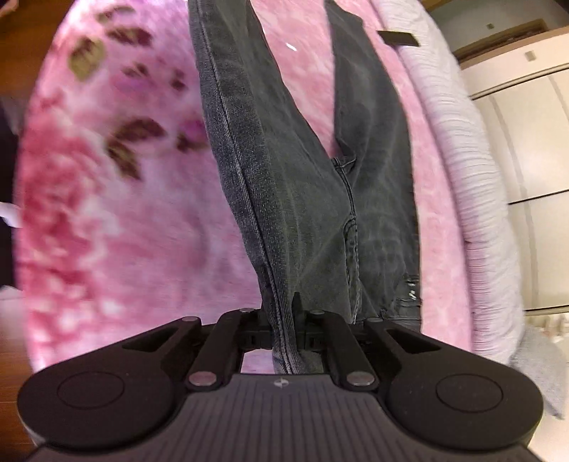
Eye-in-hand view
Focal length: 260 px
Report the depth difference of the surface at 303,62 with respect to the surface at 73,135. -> Close to 178 millimeters.
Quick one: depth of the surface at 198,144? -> Roughly 216 millimeters.
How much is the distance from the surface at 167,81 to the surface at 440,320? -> I get 605 millimeters.
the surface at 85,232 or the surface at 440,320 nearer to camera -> Closer: the surface at 85,232
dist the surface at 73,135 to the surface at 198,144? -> It comes to 115 millimeters.
